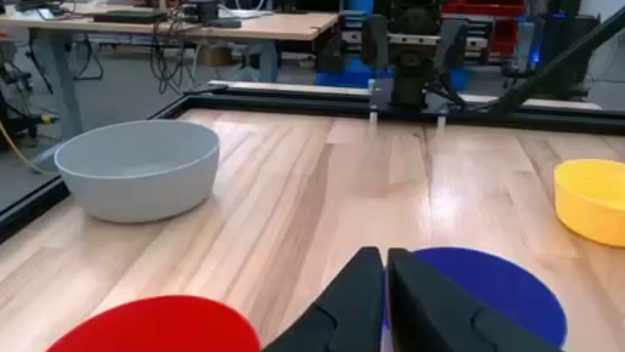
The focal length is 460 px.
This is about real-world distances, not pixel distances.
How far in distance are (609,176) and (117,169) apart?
0.54 meters

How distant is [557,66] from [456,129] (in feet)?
0.60

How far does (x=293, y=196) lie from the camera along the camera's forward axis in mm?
504

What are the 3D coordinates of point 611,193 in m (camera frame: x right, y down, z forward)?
(0.320, 0.019, 0.472)

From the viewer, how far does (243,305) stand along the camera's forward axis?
0.35m

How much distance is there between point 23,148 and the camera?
2986 millimetres

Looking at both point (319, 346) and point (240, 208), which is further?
point (240, 208)

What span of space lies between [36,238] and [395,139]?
450mm

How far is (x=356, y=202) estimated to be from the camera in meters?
0.49

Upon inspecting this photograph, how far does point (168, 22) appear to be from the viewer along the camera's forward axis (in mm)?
2378

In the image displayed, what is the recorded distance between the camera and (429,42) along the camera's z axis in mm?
555

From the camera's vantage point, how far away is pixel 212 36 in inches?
90.32

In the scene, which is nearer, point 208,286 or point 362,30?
point 208,286

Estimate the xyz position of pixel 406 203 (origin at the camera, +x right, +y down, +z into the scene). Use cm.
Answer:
(10.2, 3.0, 49.1)

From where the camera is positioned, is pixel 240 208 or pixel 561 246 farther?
pixel 240 208

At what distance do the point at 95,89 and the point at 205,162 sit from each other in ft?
12.30

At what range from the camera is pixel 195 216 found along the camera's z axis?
464 millimetres

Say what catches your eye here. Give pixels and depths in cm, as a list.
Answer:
- red bowl [153,328]: 28.9 cm
